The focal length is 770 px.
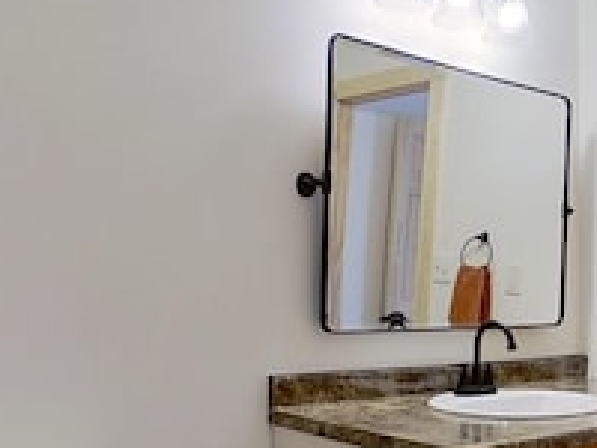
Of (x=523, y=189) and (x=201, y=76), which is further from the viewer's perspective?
(x=523, y=189)

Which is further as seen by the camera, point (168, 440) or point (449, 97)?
point (449, 97)

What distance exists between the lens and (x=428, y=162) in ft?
7.10

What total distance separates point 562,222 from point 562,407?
2.72 ft

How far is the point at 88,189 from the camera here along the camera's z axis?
166 cm

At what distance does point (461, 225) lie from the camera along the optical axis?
225 centimetres

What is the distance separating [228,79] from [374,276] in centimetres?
63

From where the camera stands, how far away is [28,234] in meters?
1.58

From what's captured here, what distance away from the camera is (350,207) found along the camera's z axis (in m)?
2.00

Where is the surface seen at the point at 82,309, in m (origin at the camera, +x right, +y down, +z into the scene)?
(-0.45, 0.19, 1.63)

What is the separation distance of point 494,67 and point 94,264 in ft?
4.71

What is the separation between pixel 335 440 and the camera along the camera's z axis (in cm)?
165

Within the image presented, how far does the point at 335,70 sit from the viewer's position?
79.1 inches

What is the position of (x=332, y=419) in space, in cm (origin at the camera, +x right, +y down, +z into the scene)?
(8, 45, 172)

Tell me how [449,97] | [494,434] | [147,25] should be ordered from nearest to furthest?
1. [494,434]
2. [147,25]
3. [449,97]

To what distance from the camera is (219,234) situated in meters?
1.83

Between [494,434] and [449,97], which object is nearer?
[494,434]

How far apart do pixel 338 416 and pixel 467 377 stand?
59 cm

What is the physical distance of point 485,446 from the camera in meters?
1.39

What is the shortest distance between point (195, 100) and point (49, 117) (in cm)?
34

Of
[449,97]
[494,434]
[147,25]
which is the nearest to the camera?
[494,434]

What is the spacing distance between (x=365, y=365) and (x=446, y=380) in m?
0.30

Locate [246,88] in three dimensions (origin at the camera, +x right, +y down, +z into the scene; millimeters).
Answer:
(-119, -317, 1901)
